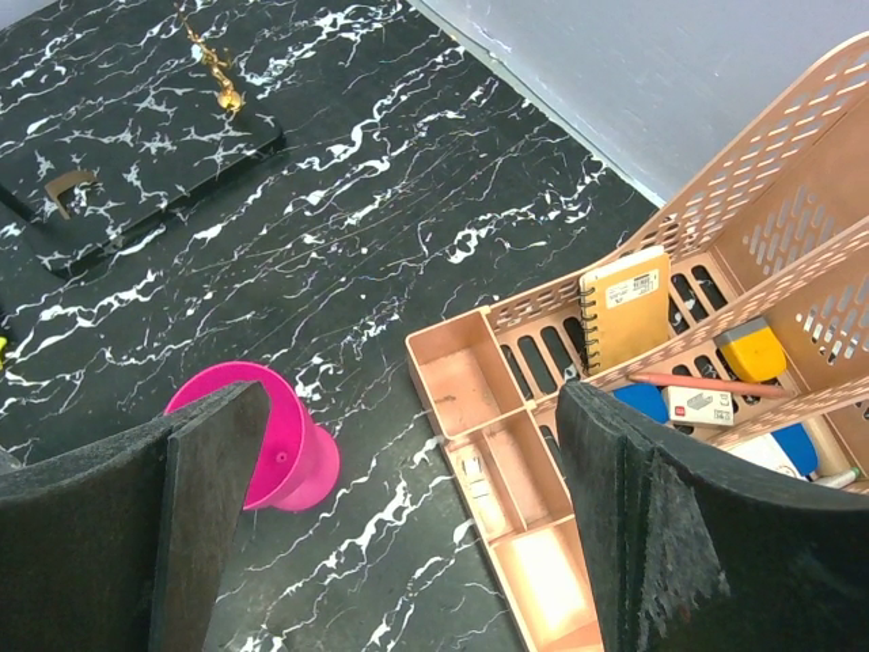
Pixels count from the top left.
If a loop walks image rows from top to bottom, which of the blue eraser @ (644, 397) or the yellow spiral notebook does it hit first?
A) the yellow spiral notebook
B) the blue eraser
A

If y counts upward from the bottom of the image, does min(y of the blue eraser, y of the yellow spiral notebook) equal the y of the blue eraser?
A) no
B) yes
B

